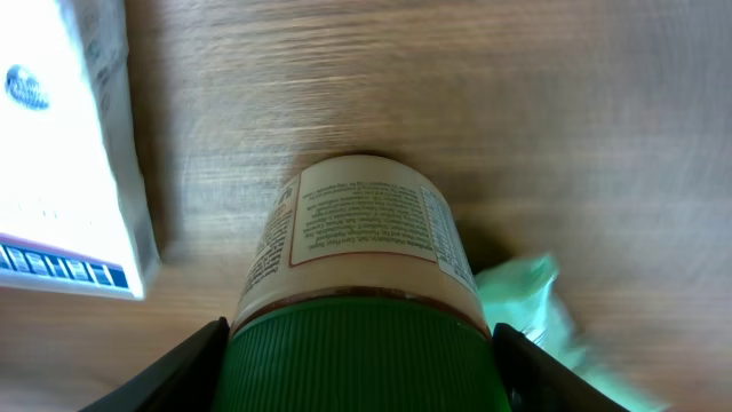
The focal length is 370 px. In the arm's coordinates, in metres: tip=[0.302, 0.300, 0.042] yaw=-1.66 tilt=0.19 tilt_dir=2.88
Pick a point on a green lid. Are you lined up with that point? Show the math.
Green lid: pixel (336, 354)
Going straight down, the gripper lands at: (367, 219)
Offset right in the picture ≈ -0.004 m
Offset up in the picture ≈ 0.029 m (measured parallel to the ground, though from here the point appears below the landing spot)
Picture right, in the arm's axes = (cos(yaw), sin(yaw)) = (cos(-1.66), sin(-1.66)) = (-0.089, -0.996)
Picture up, in the arm's axes = (-sin(yaw), cos(yaw)) = (0.996, -0.089)
Move = offset right × picture right + offset up × picture up = -0.004 × (-0.089, -0.996) + 0.029 × (0.996, -0.089) = (0.029, 0.001) m
New position = tip + move = (0.302, 0.300) + (0.029, 0.001) = (0.331, 0.301) m
Distance to move = √(0.029² + 0.001²) = 0.029 m
Lined up (within 0.02 m)? 0.029 ≥ 0.02, so no
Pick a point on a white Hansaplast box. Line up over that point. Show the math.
White Hansaplast box: pixel (77, 245)
Going straight down, the gripper lands at: (367, 219)
Offset right in the picture ≈ -0.097 m
Offset up in the picture ≈ 0.001 m
Picture right, in the arm's axes = (cos(yaw), sin(yaw)) = (cos(-1.66), sin(-1.66)) = (-0.089, -0.996)
Picture up, in the arm's axes = (-sin(yaw), cos(yaw)) = (0.996, -0.089)
Move = offset right × picture right + offset up × picture up = -0.097 × (-0.089, -0.996) + 0.001 × (0.996, -0.089) = (0.010, 0.097) m
New position = tip + move = (0.302, 0.300) + (0.010, 0.097) = (0.312, 0.397) m
Distance to move = √(0.010² + 0.097²) = 0.098 m
Already lined up (within 0.02 m)? 0.098 ≥ 0.02, so no
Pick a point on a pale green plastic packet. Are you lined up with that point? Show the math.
Pale green plastic packet: pixel (519, 301)
Going straight down, the gripper lands at: (367, 219)
Offset right in the picture ≈ 0.051 m
Offset up in the picture ≈ -0.012 m
Picture right, in the arm's axes = (cos(yaw), sin(yaw)) = (cos(-1.66), sin(-1.66)) = (-0.089, -0.996)
Picture up, in the arm's axes = (-sin(yaw), cos(yaw)) = (0.996, -0.089)
Move = offset right × picture right + offset up × picture up = 0.051 × (-0.089, -0.996) + (-0.012) × (0.996, -0.089) = (-0.016, -0.050) m
New position = tip + move = (0.302, 0.300) + (-0.016, -0.050) = (0.286, 0.250) m
Distance to move = √((-0.016)² + (-0.050)²) = 0.052 m
Lined up (within 0.02 m)? 0.052 ≥ 0.02, so no
